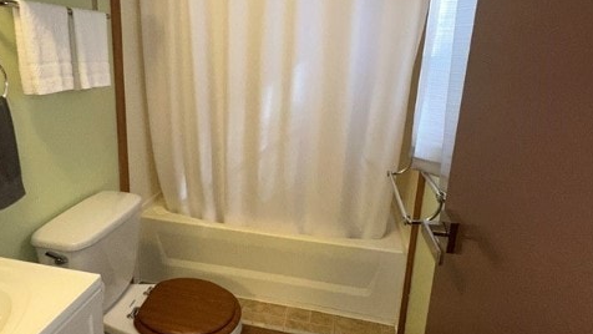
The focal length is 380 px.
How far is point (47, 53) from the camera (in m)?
1.223
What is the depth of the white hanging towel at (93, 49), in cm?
144.0
